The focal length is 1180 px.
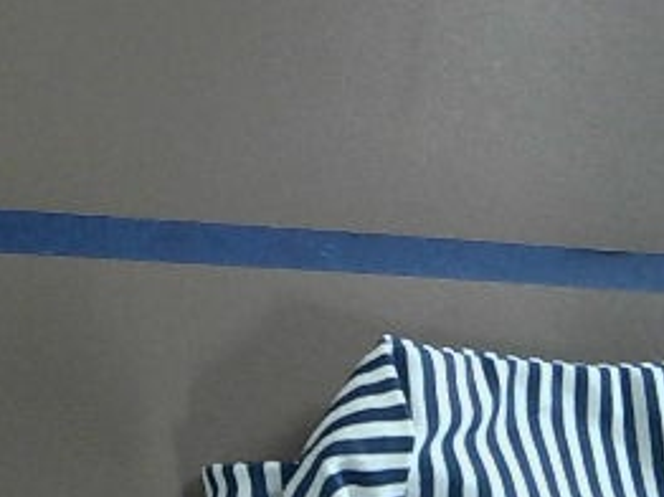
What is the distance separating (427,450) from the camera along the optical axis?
260 mm

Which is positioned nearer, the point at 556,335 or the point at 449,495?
the point at 449,495

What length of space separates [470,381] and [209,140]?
82 mm

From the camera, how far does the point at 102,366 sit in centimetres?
25.7

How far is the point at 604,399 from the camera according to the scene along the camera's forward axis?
283mm

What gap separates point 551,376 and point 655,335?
3.3cm

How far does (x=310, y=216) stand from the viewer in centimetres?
27.8

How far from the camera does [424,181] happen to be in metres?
0.288

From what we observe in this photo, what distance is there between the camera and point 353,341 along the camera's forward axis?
0.274 m

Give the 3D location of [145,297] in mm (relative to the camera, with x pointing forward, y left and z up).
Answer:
(263, 42, -11)

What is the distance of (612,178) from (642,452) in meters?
0.068

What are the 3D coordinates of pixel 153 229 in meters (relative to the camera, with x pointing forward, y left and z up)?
(0.267, 0.041, 0.004)

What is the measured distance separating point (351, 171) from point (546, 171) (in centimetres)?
5.1

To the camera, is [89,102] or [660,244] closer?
[89,102]

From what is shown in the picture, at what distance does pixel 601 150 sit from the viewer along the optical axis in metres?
0.303

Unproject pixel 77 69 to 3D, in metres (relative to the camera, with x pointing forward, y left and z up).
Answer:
(0.272, 0.060, 0.042)

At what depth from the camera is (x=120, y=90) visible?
0.898 ft

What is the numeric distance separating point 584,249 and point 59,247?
0.128m

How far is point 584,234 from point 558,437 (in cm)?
5.2

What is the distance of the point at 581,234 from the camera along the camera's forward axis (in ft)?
0.971

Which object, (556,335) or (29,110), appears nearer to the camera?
(29,110)
